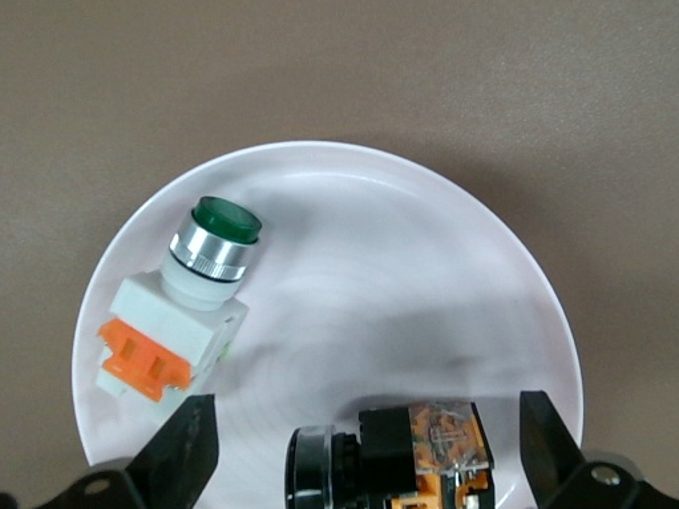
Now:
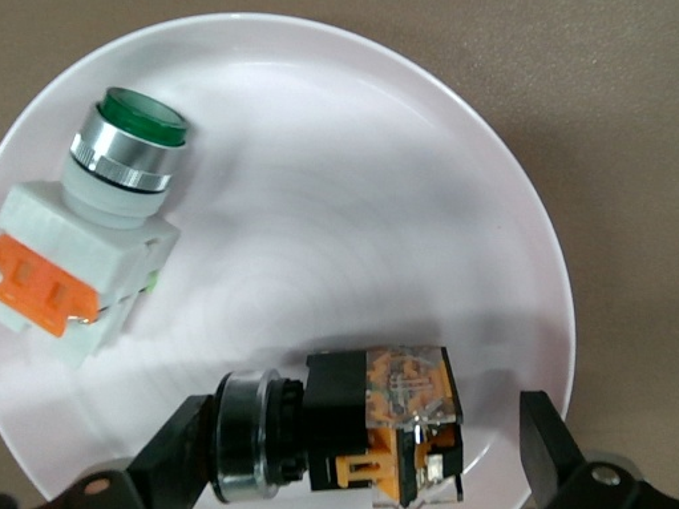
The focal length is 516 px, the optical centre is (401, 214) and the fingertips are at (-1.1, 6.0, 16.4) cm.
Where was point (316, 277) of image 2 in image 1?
[363, 342]
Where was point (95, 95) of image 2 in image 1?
[188, 201]
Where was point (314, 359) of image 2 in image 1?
[365, 415]
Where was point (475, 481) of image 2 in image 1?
out of view
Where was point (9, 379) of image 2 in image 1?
[103, 436]
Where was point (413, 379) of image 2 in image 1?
[450, 431]
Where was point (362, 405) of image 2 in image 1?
[410, 455]
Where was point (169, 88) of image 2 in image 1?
[244, 192]
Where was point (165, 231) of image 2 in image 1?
[238, 310]
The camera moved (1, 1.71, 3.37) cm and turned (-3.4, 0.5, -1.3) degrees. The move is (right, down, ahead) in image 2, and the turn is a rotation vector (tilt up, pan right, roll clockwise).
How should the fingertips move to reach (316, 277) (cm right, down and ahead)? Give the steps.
In image 1: (363, 342)
Lens distortion: small
Without the rotation = (363, 342) rotated by (3.4, -0.5, 1.3) degrees = (356, 309)
Parallax in x = 356 - 316 = 40 px
Pixels from centre = 356 - 401 = -45 px
Depth = (focal length · move right - pixels from centre · move ahead) / parallax = (516 · 1 - (-45) · 3.37) / 40 = (516 - (-151.65)) / 40 = 667.65 / 40 = 16.7 cm
Right of the camera = (x - centre x) · depth / focal length = (316 - 401) · 16.7 / 516 = -2.8 cm
Down from the camera = (y - centre y) · depth / focal length = (277 - 214) · 16.7 / 516 = 2.0 cm
From the fingertips = (right, down, depth) - fingertips = (-2.8, 2.0, 16.7) - (-1.1, 6.0, 16.4) = (-1.7, -4.0, 0.3) cm
Between the fingers? no
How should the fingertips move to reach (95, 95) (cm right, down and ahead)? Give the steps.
In image 1: (188, 201)
Lens distortion: small
Without the rotation = (188, 201) rotated by (3.4, -0.5, 1.3) degrees = (183, 165)
Parallax in x = 183 - 95 = 88 px
Pixels from centre = 183 - 401 = -218 px
Depth = (focal length · move right - pixels from centre · move ahead) / parallax = (516 · 1 - (-218) · 3.37) / 88 = (516 - (-734.66)) / 88 = 1250.66 / 88 = 14.2 cm
Right of the camera = (x - centre x) · depth / focal length = (95 - 401) · 14.2 / 516 = -8.4 cm
Down from the camera = (y - centre y) · depth / focal length = (95 - 214) · 14.2 / 516 = -3.3 cm
From the fingertips = (right, down, depth) - fingertips = (-8.4, -3.3, 14.2) - (-1.1, 6.0, 16.4) = (-7.3, -9.3, -2.2) cm
Between the fingers? no
